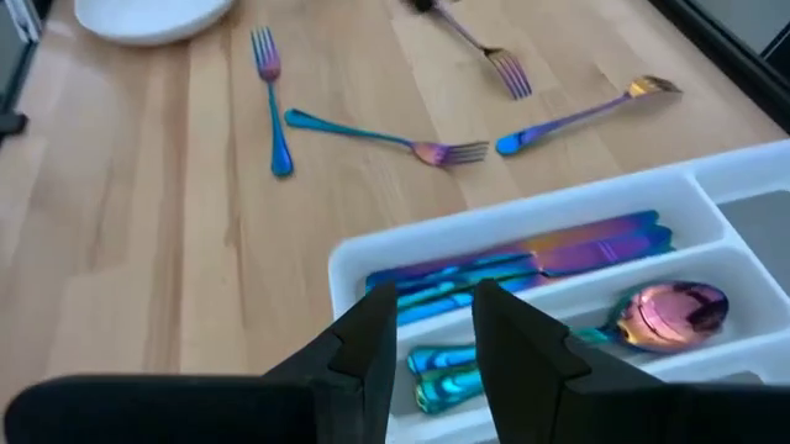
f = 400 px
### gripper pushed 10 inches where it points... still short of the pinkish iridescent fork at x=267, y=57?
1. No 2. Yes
2

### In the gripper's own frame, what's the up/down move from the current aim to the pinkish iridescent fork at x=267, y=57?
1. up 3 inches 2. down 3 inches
1

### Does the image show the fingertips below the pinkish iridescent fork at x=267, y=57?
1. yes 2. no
1

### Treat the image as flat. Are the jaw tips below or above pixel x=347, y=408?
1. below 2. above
2

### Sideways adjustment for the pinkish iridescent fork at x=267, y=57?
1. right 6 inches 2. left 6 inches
2

